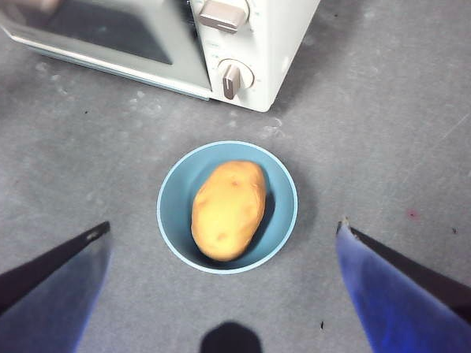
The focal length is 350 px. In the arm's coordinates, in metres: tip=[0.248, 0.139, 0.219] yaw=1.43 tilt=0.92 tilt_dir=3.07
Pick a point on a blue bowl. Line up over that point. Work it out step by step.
Blue bowl: at (189, 173)
Where the gripper would land: (241, 317)
Offset right in the picture ≈ -0.047 m
Offset up in the picture ≈ 0.122 m
Picture right, in the arm's axes = (cos(yaw), sin(yaw)) = (cos(1.43), sin(1.43)) = (0.140, 0.990)
Picture up, in the arm's axes = (-sin(yaw), cos(yaw)) = (-0.990, 0.140)
Move = offset right * picture right + offset up * picture up = -0.047 * (0.140, 0.990) + 0.122 * (-0.990, 0.140) = (-0.127, -0.029) m
Goal = tip + move = (0.248, 0.139) + (-0.127, -0.029) = (0.121, 0.110) m
Distance to move = sqrt((-0.127)^2 + (-0.029)^2) = 0.130 m
Lined up before the move (within 0.02 m)? 0.130 >= 0.02, so no
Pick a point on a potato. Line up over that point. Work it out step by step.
Potato: at (229, 201)
Where the gripper would land: (241, 317)
Offset right in the picture ≈ -0.007 m
Offset up in the picture ≈ 0.082 m
Picture right, in the arm's axes = (cos(yaw), sin(yaw)) = (cos(1.43), sin(1.43)) = (0.140, 0.990)
Picture up, in the arm's axes = (-sin(yaw), cos(yaw)) = (-0.990, 0.140)
Move = offset right * picture right + offset up * picture up = -0.007 * (0.140, 0.990) + 0.082 * (-0.990, 0.140) = (-0.082, 0.005) m
Goal = tip + move = (0.248, 0.139) + (-0.082, 0.005) = (0.166, 0.144) m
Distance to move = sqrt((-0.082)^2 + 0.005^2) = 0.082 m
Lined up before the move (within 0.02 m)? 0.082 >= 0.02, so no
